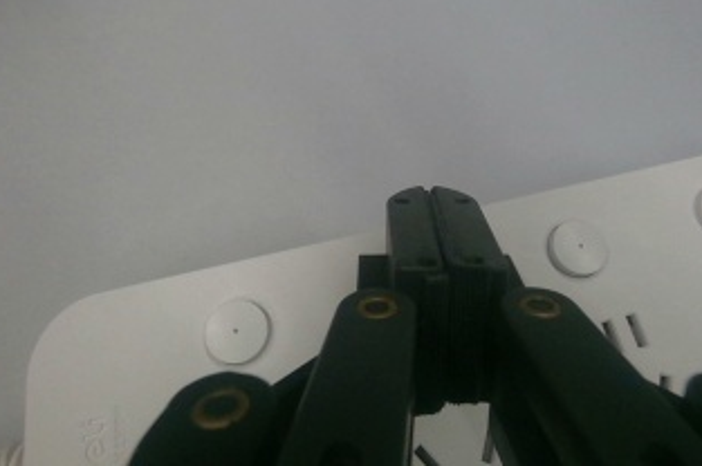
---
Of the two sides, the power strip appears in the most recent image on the right.
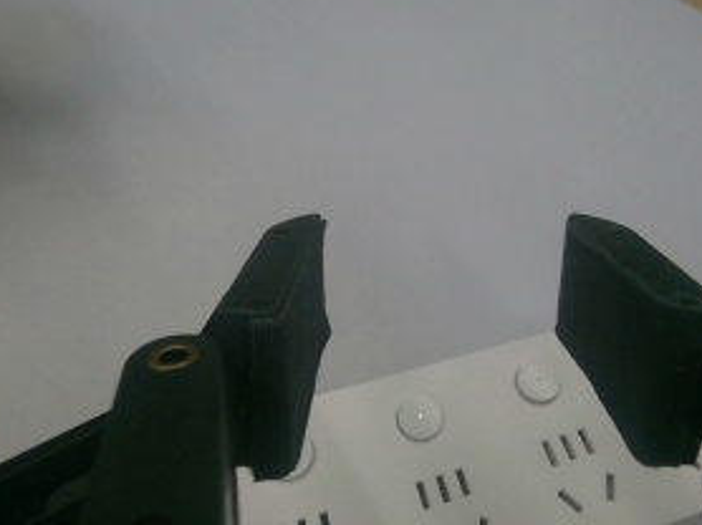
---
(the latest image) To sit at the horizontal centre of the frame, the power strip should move left.
